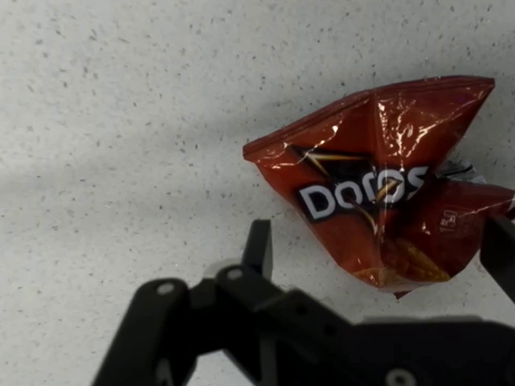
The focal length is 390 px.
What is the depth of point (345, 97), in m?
0.203
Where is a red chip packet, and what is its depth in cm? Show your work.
Location: (350, 162)
Endpoints: (360, 92), (420, 285)
Size in the image = √((420 - 360)² + (285 - 92)²) = 202 px
Real size ≈ 9.7 cm
Depth = focal length · real size / size in the image = 390 · 9.7 / 202 = 18.7 cm
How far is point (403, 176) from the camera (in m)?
0.182
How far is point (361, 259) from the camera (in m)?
0.194
